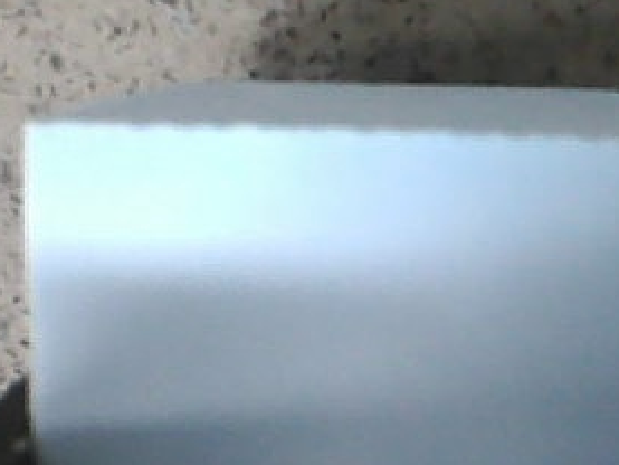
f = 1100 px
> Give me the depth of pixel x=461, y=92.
12.8 cm
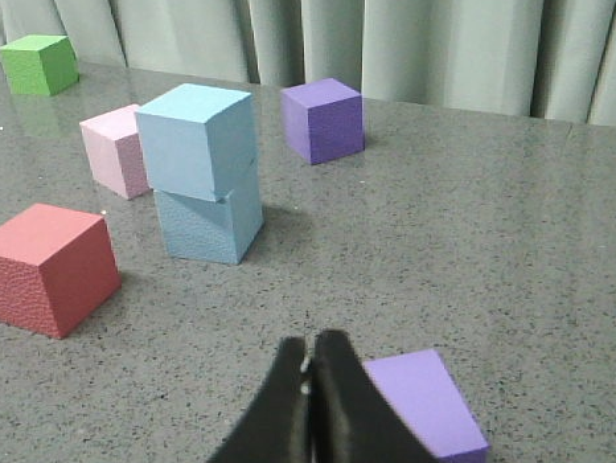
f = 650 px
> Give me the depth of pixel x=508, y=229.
51.5 cm
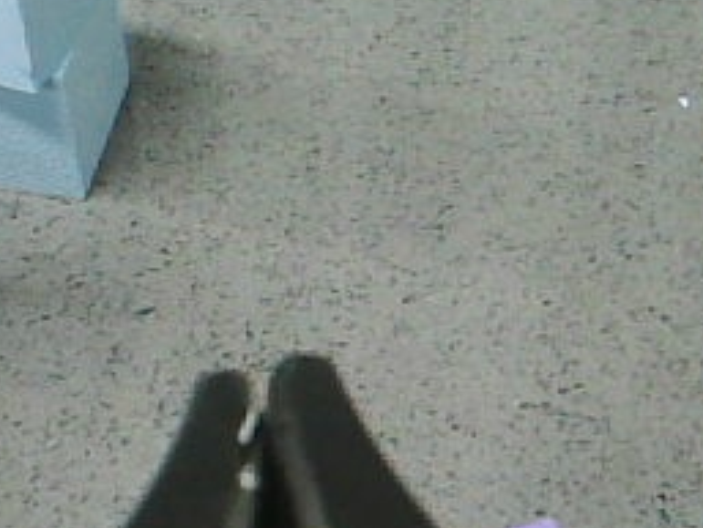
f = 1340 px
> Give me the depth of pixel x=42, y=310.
43.3 cm
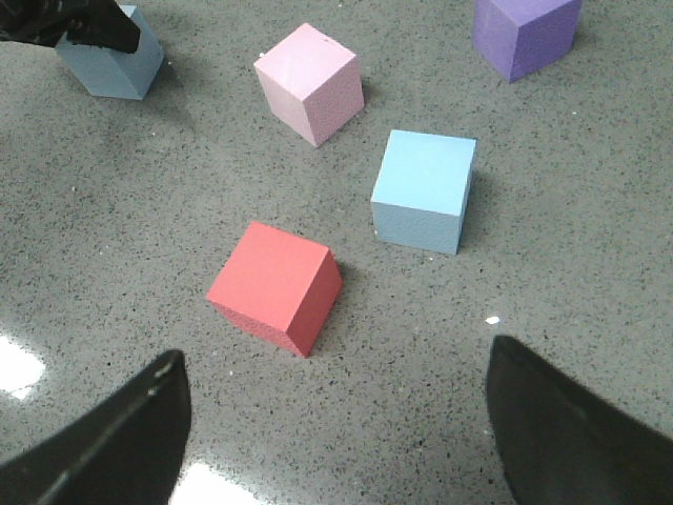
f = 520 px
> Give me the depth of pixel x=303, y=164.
44.3 cm
